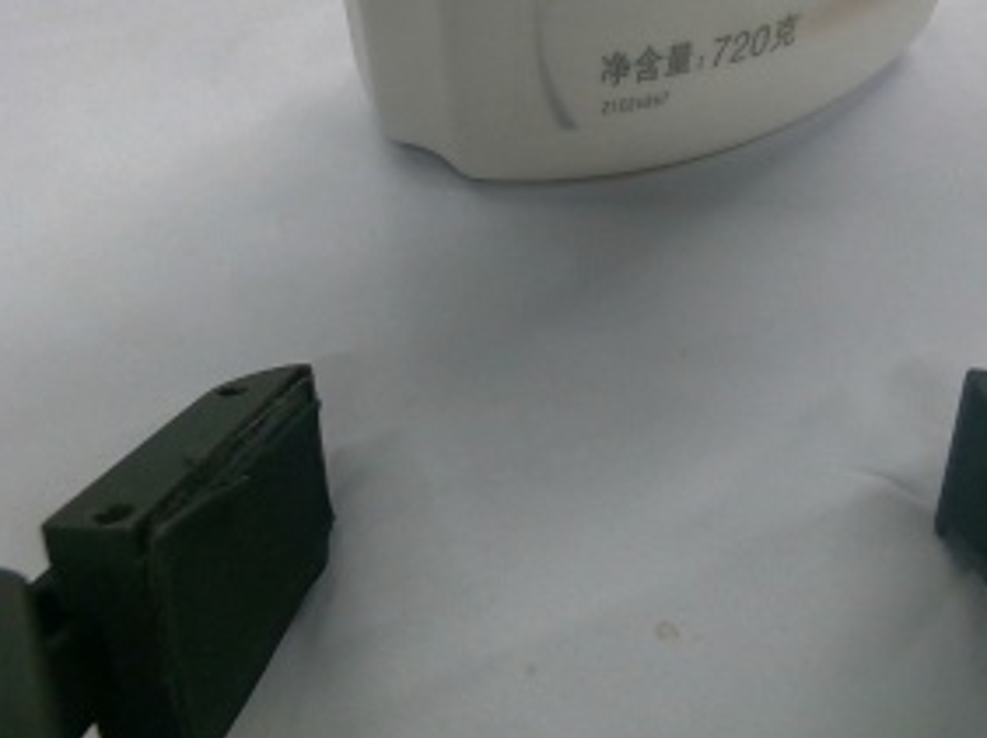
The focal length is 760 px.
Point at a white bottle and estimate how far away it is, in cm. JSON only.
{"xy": [544, 89], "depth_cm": 10.4}
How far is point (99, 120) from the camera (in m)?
0.131
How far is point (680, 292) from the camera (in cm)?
11.8
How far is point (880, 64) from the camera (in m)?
0.131
